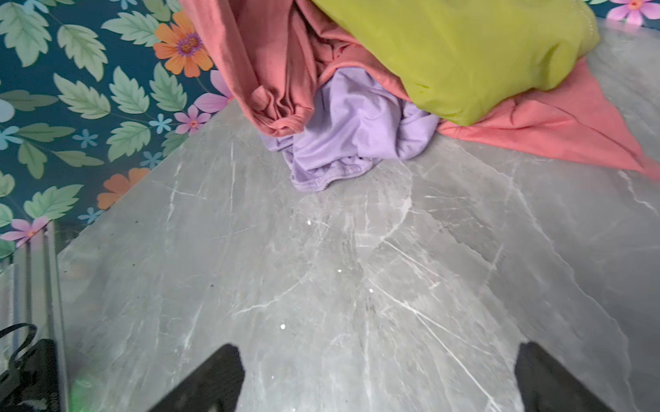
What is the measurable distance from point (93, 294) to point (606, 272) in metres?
0.576

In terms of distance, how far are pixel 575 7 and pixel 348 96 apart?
0.239 meters

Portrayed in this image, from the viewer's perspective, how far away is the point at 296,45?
1.031 ft

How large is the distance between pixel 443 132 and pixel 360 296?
18.8cm

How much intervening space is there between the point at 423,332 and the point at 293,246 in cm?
16.3

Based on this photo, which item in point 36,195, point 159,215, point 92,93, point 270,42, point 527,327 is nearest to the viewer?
point 527,327

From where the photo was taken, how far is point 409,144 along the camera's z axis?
1.003ft

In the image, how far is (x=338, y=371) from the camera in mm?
262

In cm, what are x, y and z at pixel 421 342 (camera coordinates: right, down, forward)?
(7.9, 10.7, 24.1)

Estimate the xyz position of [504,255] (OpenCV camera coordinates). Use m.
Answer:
(0.155, 0.041, 0.238)

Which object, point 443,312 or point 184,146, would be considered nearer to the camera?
point 443,312

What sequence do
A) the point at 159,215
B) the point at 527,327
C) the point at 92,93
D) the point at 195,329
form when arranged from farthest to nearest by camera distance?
the point at 92,93, the point at 159,215, the point at 195,329, the point at 527,327

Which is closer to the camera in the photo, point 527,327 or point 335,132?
point 527,327

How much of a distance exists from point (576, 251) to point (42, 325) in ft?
2.049

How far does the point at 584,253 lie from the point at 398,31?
0.250 m

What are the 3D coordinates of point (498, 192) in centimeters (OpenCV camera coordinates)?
(16.6, -1.2, 26.3)

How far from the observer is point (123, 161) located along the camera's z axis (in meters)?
0.579

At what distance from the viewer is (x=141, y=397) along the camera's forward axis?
0.339 meters

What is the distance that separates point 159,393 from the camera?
1.087 ft

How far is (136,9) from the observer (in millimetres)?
472

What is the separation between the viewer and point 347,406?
0.247m

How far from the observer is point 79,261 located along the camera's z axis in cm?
48.9

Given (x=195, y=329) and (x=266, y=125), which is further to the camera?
(x=195, y=329)
